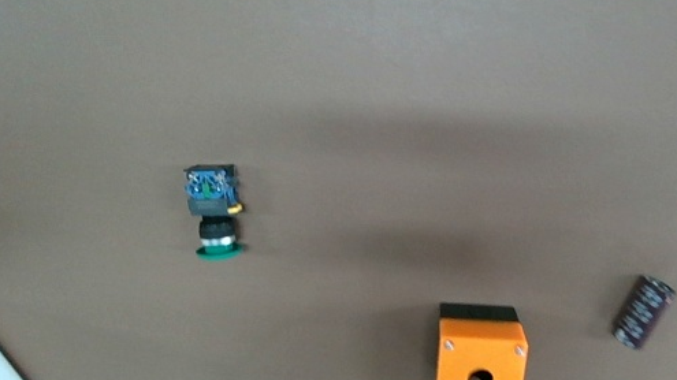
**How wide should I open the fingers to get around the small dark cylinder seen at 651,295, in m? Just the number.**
0.031

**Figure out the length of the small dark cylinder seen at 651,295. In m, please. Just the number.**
0.064

